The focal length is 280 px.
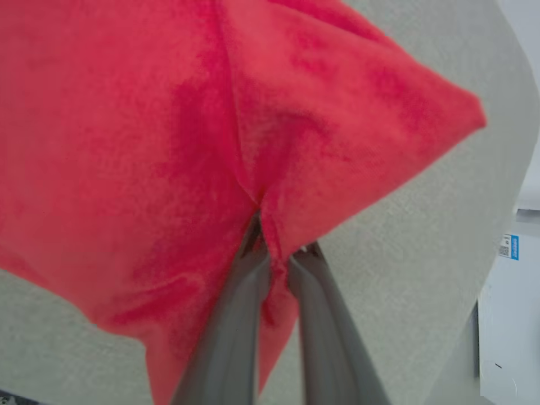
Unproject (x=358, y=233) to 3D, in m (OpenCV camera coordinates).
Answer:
(0.063, 0.022, 0.195)

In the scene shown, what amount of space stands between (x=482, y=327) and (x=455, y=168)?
785 millimetres

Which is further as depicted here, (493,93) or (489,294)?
(489,294)

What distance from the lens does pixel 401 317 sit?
22.1cm

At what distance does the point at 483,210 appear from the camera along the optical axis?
251 millimetres

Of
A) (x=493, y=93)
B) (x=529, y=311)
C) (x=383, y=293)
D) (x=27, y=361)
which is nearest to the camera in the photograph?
(x=27, y=361)

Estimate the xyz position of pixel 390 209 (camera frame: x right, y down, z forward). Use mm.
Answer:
(90, 5, 204)

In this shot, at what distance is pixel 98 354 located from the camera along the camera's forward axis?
148 millimetres

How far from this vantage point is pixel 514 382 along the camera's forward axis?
2.305 feet

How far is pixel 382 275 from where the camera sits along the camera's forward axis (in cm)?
20.9

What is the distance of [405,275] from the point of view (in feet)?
0.719

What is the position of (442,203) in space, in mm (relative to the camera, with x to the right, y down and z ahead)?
(146, 1, 227)

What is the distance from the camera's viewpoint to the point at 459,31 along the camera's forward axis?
0.735 feet

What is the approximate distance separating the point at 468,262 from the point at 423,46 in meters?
0.193

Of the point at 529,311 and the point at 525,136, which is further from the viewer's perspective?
the point at 529,311

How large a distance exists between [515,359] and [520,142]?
759mm

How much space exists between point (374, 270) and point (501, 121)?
0.665 ft

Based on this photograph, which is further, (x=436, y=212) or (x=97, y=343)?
(x=436, y=212)

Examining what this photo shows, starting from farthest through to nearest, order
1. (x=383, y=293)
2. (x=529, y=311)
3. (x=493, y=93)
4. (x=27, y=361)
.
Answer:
(x=529, y=311)
(x=493, y=93)
(x=383, y=293)
(x=27, y=361)

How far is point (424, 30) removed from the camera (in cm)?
20.6

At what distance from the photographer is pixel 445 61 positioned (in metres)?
0.217

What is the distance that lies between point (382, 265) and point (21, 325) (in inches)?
8.83

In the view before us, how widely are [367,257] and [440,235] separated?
8.1cm
